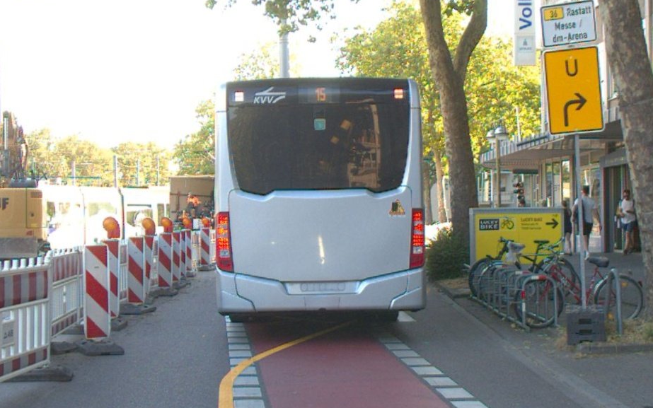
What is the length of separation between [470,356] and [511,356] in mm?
438

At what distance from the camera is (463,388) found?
33.2ft

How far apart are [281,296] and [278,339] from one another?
119 centimetres

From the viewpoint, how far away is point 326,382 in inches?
412

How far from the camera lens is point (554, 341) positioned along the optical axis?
13345mm

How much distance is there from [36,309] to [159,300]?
37.9 ft

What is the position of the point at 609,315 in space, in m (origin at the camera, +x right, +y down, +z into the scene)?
(3.71, 1.40, 15.12)

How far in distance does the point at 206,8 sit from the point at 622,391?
22986 millimetres

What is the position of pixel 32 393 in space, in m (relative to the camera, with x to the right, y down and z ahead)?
(-2.55, 1.57, 9.84)

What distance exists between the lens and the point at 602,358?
12.0m

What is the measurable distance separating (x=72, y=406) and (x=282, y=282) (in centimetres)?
424

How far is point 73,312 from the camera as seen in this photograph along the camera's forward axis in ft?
48.1

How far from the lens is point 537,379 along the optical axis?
35.0ft

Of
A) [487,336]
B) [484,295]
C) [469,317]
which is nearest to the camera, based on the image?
[487,336]

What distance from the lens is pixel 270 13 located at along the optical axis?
31230mm

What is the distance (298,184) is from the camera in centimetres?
1307

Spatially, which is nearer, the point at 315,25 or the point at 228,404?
the point at 228,404

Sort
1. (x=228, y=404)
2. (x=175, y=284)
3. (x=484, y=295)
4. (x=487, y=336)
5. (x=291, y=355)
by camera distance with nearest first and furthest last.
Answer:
(x=228, y=404)
(x=291, y=355)
(x=487, y=336)
(x=484, y=295)
(x=175, y=284)

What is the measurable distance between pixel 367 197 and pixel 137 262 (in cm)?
630

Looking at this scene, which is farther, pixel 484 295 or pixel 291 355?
pixel 484 295

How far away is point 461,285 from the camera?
75.8 ft

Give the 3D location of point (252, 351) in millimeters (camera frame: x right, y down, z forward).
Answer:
(-842, 1587, 12860)

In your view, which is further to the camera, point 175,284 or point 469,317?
point 175,284
